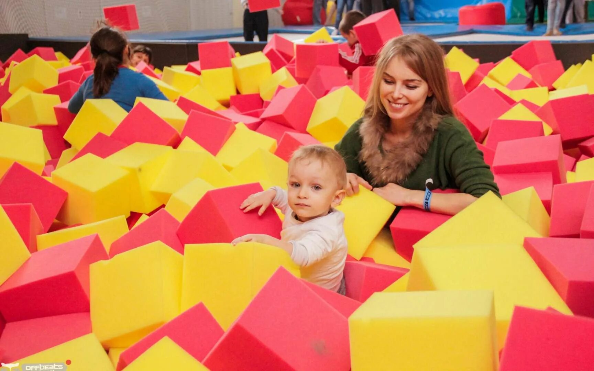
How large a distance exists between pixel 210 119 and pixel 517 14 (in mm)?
7321

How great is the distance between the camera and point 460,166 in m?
1.54

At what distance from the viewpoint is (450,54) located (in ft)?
10.2

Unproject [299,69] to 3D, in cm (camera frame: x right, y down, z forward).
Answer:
(1, -66, 323)

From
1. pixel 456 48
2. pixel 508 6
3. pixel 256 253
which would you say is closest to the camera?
pixel 256 253

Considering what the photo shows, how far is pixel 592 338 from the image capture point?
777 millimetres

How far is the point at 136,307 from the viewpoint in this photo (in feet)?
3.82

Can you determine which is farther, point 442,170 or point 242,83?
point 242,83

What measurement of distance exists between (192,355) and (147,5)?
707 cm

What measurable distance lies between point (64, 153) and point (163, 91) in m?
0.85

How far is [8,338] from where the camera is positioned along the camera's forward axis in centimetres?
119

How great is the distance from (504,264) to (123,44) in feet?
6.85

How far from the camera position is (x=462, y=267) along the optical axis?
3.44ft

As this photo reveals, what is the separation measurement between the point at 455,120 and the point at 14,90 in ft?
8.66

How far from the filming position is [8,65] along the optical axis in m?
4.27

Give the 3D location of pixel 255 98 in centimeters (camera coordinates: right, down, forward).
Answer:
(-23, -49, 322)

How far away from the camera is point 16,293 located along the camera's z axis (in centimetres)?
122

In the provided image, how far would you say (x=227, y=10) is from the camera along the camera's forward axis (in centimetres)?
855

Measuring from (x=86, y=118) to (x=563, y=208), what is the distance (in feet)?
5.88

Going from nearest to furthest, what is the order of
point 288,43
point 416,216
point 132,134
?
point 416,216
point 132,134
point 288,43

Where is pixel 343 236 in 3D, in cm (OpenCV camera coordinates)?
(11, 12, 138)

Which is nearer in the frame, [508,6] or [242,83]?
[242,83]

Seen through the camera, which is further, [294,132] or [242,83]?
[242,83]
